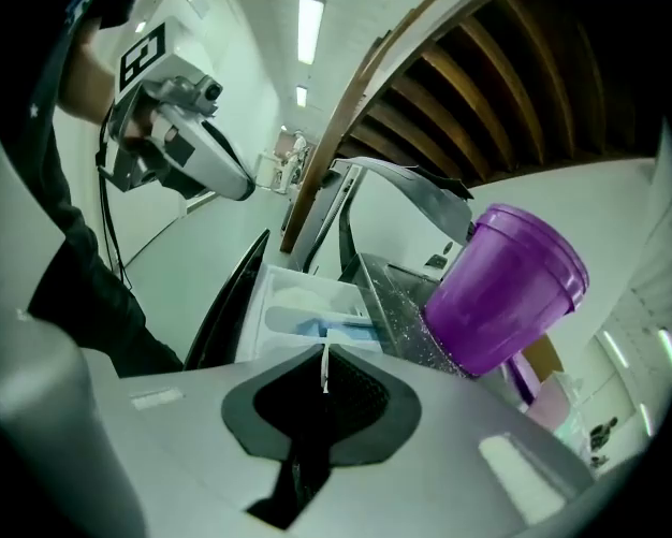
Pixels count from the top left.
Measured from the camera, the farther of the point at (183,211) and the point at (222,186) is the point at (183,211).
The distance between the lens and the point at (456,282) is 0.172 m.
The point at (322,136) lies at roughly 1.136 m from the camera.
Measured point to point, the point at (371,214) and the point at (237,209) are 2.282 m apart.
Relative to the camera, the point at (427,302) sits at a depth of 0.221 m.
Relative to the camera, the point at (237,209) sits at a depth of 2.050 m.
